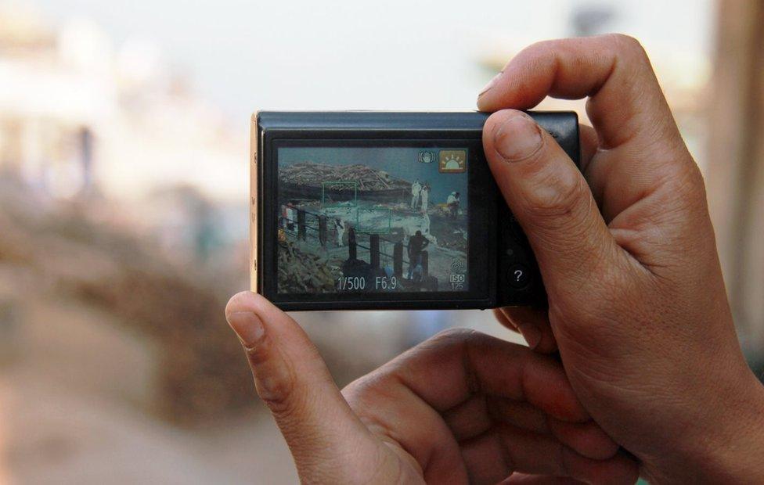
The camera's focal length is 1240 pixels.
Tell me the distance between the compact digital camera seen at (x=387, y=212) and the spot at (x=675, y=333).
approx. 88 mm
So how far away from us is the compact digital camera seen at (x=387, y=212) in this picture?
approx. 348 mm
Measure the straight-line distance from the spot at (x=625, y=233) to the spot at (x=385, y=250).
approx. 67 mm
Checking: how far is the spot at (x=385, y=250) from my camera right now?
approx. 351 mm
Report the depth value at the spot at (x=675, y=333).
approx. 346 mm
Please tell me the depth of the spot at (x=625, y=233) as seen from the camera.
approx. 346 mm
